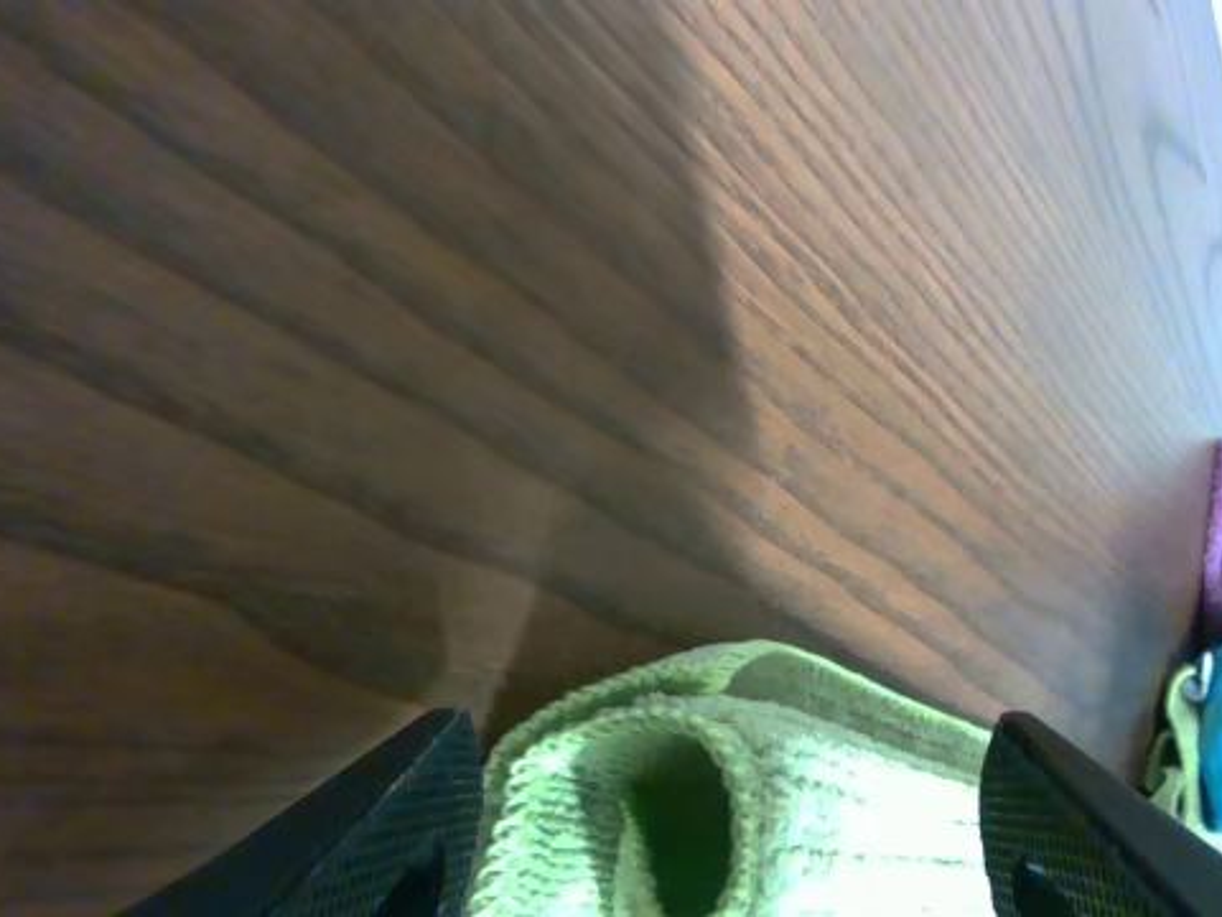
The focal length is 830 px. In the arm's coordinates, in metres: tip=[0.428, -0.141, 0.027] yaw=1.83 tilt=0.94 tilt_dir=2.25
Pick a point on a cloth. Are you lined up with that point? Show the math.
Cloth: pixel (635, 780)
Spot straight below the gripper: (610, 710)
Gap right in the picture: about 0.007 m
Gap up in the picture: about -0.014 m
Picture right, in the arm's axes = (cos(yaw), sin(yaw)) = (cos(1.83), sin(1.83)) = (-0.256, 0.967)
Picture up, in the arm's axes = (-sin(yaw), cos(yaw)) = (-0.967, -0.256)
Move = gap right * picture right + gap up * picture up = 0.007 * (-0.256, 0.967) + (-0.014) * (-0.967, -0.256) = (0.012, 0.010) m
Target = tip + move = (0.428, -0.141) + (0.012, 0.010) = (0.440, -0.131) m
Distance to move = sqrt(0.012^2 + 0.010^2) = 0.016 m
Lined up (within 0.02 m)? 0.016 < 0.02, so yes
